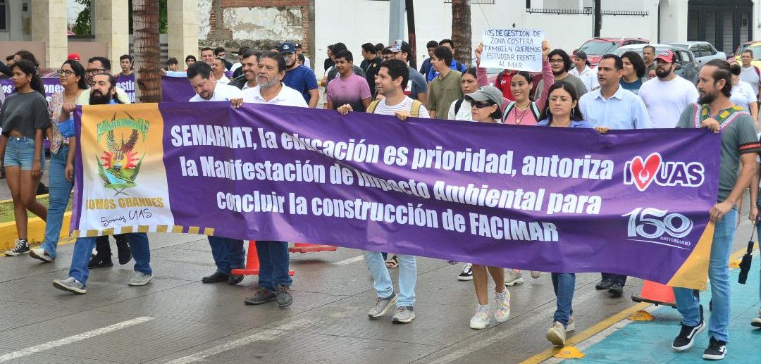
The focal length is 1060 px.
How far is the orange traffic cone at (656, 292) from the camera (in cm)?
763.3
